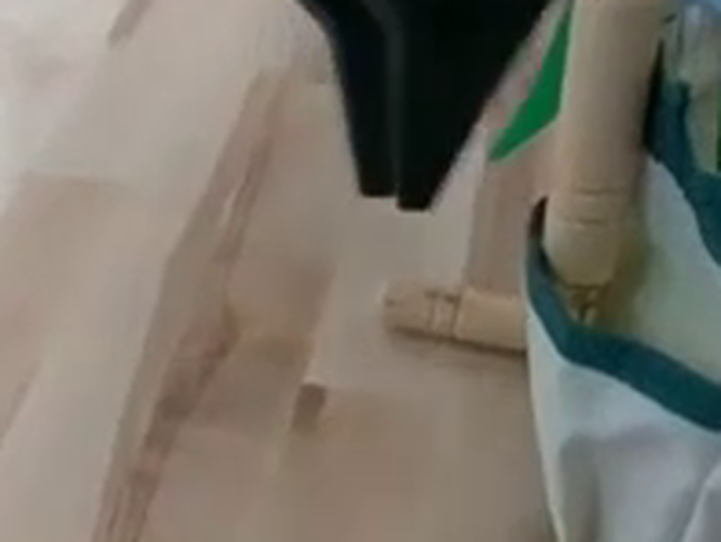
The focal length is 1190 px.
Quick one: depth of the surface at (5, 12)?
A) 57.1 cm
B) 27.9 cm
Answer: A) 57.1 cm
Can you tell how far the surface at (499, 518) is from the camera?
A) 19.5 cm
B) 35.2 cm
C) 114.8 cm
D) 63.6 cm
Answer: B) 35.2 cm
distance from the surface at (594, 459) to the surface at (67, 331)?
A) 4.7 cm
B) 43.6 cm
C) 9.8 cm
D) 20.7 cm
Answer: D) 20.7 cm
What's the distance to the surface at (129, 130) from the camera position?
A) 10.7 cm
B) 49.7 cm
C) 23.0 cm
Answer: B) 49.7 cm
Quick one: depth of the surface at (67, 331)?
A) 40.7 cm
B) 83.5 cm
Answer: A) 40.7 cm
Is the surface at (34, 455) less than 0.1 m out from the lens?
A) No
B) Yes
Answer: A) No
